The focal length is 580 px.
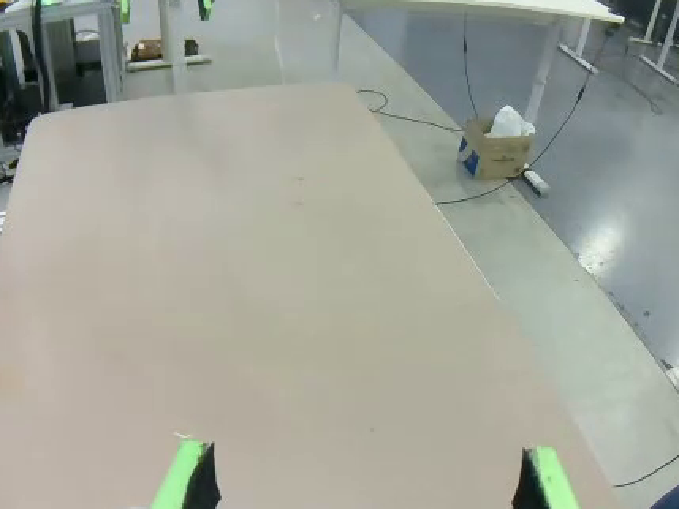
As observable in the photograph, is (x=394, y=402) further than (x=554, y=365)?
No

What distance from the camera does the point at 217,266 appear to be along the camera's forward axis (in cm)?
66.5

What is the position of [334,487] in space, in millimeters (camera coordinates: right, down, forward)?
(-3, 193, 452)

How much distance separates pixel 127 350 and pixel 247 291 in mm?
147

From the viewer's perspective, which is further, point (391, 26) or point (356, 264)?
point (391, 26)

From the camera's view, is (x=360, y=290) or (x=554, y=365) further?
(x=554, y=365)

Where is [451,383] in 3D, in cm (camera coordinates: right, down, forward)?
(10.6, 12.0, 52.5)

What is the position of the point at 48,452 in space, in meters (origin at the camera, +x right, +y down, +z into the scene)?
(-0.277, 0.187, 0.479)

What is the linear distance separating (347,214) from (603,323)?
4.372ft

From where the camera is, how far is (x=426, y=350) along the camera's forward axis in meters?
0.56

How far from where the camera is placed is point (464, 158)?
233.1 centimetres

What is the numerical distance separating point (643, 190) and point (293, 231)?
2116 millimetres

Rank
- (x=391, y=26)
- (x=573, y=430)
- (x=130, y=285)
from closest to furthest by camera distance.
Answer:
(x=573, y=430), (x=130, y=285), (x=391, y=26)

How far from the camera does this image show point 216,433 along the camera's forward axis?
49.6 centimetres

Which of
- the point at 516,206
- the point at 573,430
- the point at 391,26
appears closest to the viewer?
the point at 573,430

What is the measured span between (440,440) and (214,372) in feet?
0.74

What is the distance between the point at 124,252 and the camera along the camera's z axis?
0.70 meters

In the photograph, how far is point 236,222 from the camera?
72.9 centimetres

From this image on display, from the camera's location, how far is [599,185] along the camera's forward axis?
7.555 feet

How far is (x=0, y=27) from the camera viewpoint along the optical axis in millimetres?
1704

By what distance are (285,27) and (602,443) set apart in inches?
120.28

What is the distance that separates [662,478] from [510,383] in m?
1.15

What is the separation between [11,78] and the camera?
225.3 cm
